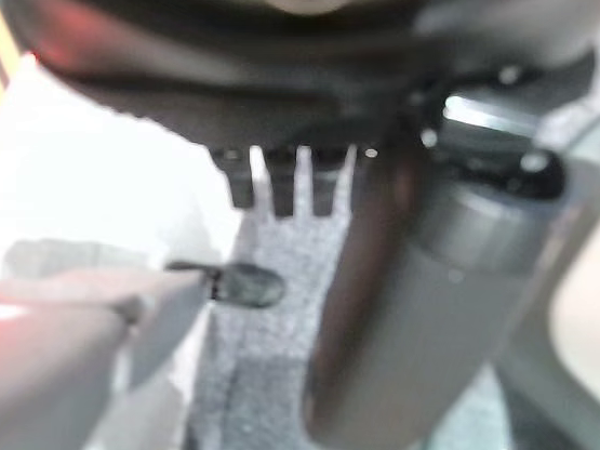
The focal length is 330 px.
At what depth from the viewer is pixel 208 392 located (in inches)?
18.46

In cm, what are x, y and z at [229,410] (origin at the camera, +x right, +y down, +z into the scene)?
(-10.3, 27.0, 46.6)

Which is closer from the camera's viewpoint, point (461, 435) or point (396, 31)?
point (396, 31)

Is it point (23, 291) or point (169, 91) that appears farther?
point (23, 291)

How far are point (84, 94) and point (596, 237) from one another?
8.38 inches

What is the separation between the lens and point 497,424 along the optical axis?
0.506m

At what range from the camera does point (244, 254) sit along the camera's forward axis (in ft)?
1.616

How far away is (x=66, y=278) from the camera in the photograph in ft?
0.734

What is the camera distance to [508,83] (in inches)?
1.90

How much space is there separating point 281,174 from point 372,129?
0.249ft

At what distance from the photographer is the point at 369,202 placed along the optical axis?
0.189 feet

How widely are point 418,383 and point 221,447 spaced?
50.8 cm

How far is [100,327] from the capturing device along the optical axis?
0.176 m

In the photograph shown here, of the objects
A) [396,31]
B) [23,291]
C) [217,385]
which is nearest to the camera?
[396,31]

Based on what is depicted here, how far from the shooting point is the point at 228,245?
0.495m

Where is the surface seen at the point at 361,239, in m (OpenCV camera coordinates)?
(0.011, 0.003, 0.058)

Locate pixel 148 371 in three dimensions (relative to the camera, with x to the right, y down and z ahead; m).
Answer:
(-0.102, 0.099, 0.219)

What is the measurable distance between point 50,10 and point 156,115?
2.3 centimetres

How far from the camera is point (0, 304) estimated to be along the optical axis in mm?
164

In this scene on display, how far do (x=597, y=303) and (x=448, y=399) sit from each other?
13.8 cm

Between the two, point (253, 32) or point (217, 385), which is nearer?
point (253, 32)

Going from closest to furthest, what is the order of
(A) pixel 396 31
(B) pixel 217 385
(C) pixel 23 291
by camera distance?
1. (A) pixel 396 31
2. (C) pixel 23 291
3. (B) pixel 217 385

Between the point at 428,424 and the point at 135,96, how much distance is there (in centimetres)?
9.0
